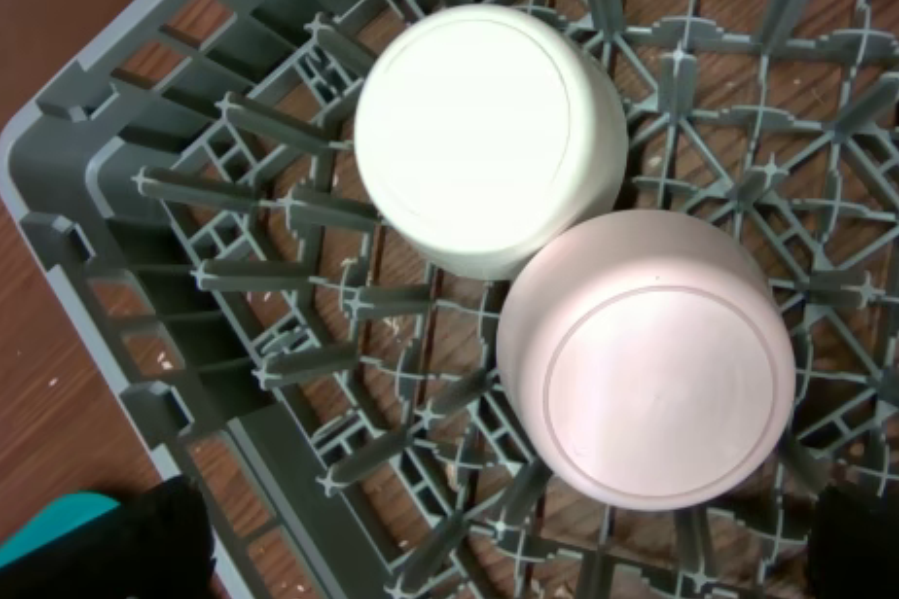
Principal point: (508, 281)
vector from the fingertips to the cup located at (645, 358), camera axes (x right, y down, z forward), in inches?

(1.9, -0.3, 4.8)

